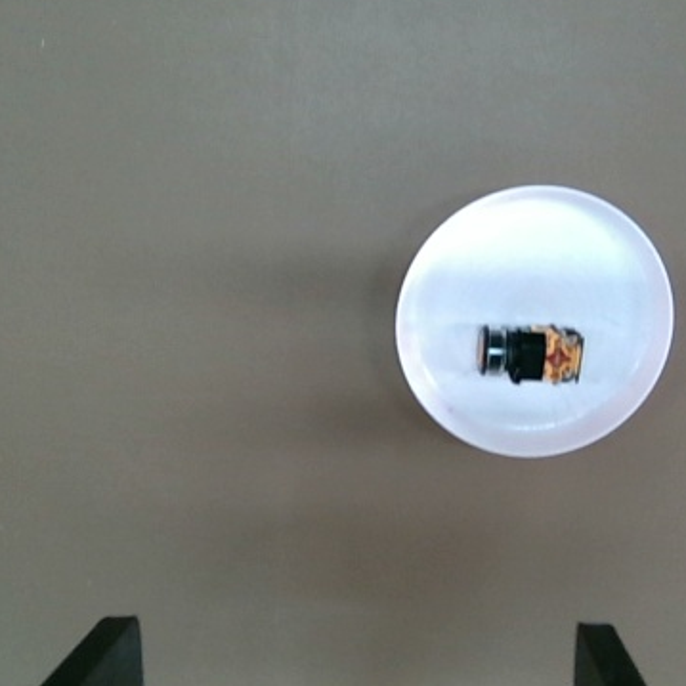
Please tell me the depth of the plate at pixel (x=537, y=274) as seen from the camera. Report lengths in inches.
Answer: Around 19.8 inches.
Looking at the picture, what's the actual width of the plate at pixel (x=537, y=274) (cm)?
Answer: Roughly 18.4 centimetres.
